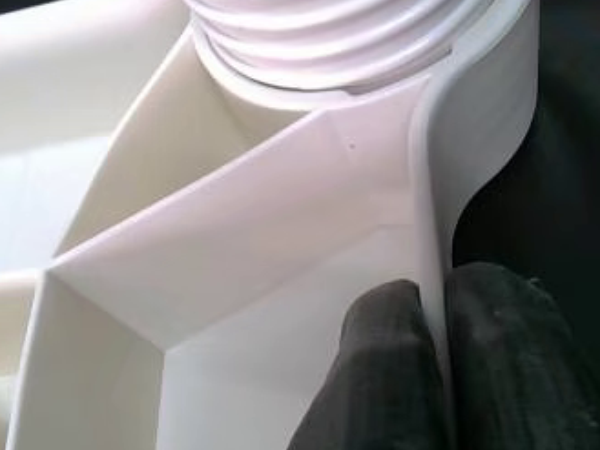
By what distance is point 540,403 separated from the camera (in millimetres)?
61

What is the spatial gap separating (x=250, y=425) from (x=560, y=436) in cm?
8.3

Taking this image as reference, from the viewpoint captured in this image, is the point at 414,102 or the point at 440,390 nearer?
the point at 440,390

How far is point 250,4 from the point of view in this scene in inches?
4.24

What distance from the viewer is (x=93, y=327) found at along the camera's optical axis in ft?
0.45

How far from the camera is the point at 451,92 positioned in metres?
0.11

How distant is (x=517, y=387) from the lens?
0.06 m

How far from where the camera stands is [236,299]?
145 millimetres

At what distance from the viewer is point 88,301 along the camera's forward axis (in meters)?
0.14

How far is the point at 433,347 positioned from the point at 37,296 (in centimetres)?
7.8

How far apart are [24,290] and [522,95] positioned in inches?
3.74

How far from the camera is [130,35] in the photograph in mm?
177

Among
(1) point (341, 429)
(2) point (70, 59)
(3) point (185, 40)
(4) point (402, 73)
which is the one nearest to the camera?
(1) point (341, 429)

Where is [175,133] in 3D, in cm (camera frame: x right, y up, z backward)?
(-2.3, 1.8, -14.8)

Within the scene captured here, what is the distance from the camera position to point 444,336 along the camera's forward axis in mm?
82

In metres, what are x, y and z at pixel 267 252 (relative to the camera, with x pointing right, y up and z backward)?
(-0.006, -0.005, -0.136)

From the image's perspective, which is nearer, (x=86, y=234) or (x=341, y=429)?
(x=341, y=429)

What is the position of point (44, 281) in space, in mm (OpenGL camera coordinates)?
(-42, -9, -129)

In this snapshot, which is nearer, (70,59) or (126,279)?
(126,279)

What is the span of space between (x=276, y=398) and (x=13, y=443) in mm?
43

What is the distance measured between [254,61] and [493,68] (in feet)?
0.12

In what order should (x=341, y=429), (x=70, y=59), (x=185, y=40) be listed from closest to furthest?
(x=341, y=429) < (x=185, y=40) < (x=70, y=59)
